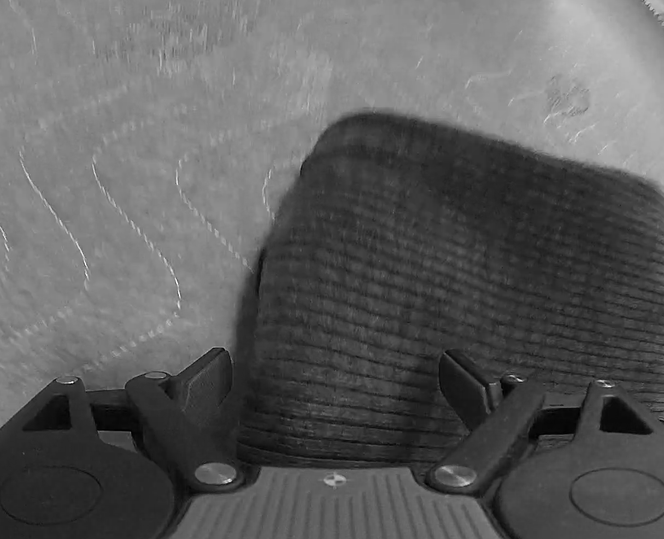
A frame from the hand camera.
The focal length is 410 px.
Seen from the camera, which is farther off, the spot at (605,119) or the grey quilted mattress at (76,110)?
spot at (605,119)
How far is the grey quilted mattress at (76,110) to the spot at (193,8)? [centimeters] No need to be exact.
12
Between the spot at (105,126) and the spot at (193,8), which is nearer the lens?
spot at (105,126)
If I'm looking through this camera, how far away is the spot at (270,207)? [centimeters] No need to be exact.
23
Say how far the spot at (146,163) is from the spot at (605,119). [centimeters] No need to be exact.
53
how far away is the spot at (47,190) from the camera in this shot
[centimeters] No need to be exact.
19
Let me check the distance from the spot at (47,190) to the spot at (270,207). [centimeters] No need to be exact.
13
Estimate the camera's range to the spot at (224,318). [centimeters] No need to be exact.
21
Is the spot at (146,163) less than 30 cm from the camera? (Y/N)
Y
